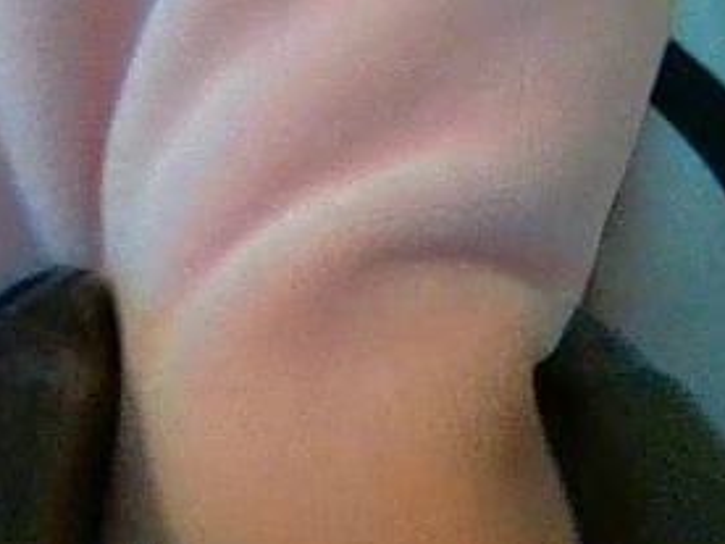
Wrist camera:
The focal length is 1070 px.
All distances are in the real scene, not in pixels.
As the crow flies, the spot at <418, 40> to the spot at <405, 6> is 0.1 inches.
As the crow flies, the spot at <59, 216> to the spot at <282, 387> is 1.1 inches.
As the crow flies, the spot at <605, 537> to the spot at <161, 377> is 1.3 inches.
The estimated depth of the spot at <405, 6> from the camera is 3.3 inches.
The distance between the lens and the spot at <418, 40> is 3.3 inches.
